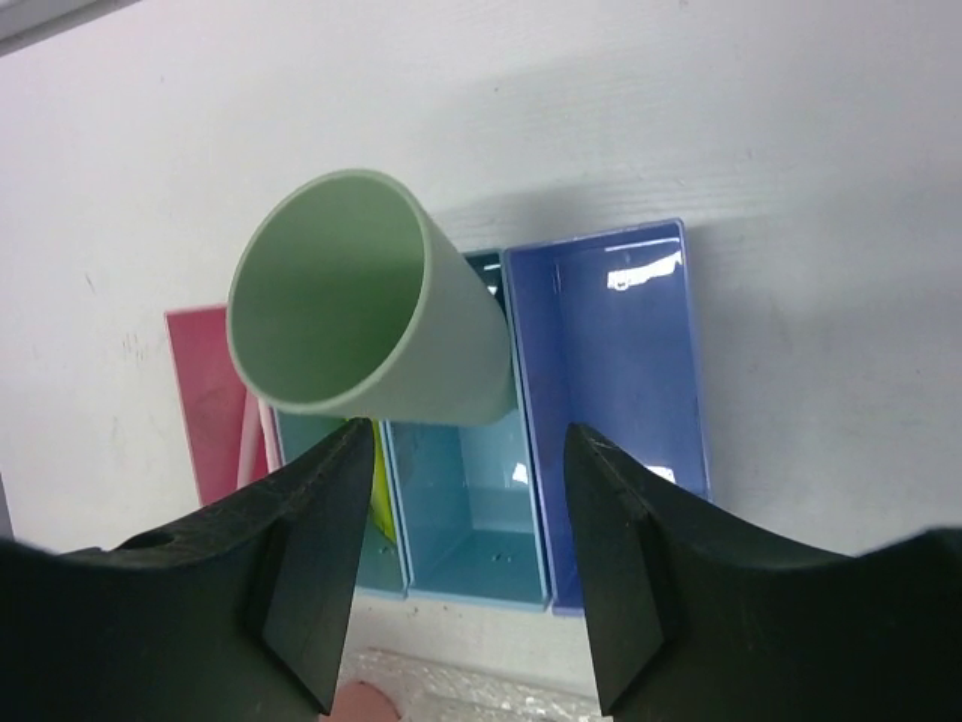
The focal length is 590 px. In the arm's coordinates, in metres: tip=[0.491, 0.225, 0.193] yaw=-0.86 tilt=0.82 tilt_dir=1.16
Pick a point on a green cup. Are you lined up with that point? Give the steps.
Green cup: at (363, 316)
Spot straight below the gripper: (614, 350)
Gap right in the picture ~ -0.094 m
Gap up in the picture ~ 0.020 m
Picture right, in the arm's axes = (cos(yaw), sin(yaw)) = (cos(-0.86), sin(-0.86)) = (0.652, -0.758)
Picture up, in the arm's axes = (-sin(yaw), cos(yaw)) = (0.758, 0.652)
Move = gap right * picture right + gap up * picture up = -0.094 * (0.652, -0.758) + 0.020 * (0.758, 0.652) = (-0.046, 0.084) m
New position = tip + move = (0.491, 0.225) + (-0.046, 0.084) = (0.445, 0.309) m
Length of the move = sqrt((-0.046)**2 + 0.084**2) = 0.096 m
Lined up (within 0.02 m)? 0.096 >= 0.02, so no
